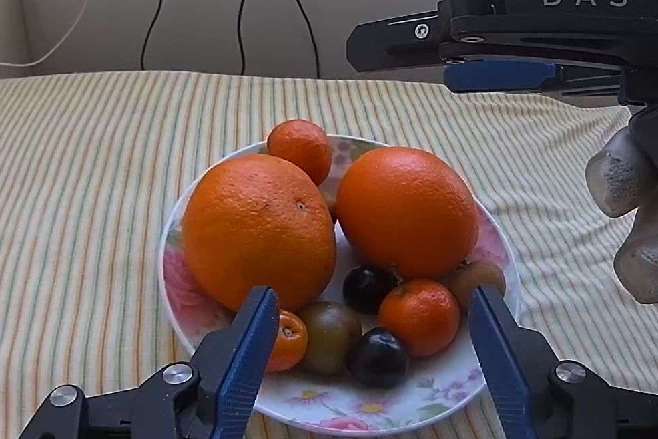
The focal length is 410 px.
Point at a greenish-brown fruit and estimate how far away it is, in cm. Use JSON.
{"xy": [330, 336], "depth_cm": 16.0}
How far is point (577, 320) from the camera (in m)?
0.229
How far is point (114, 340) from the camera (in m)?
0.158
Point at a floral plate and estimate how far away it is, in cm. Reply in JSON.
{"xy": [382, 411], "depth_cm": 14.3}
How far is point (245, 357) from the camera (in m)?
0.086
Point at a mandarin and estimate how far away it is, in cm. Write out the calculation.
Location: (300, 151)
Edges: (274, 127), (331, 165)
Size in pixels = sqrt((331 - 274)**2 + (165 - 127)**2) = 69 px
True size ~ 3.8 cm
Distance from the camera = focal length * true size / size in pixels = 410 * 3.8 / 69 = 22.6 cm
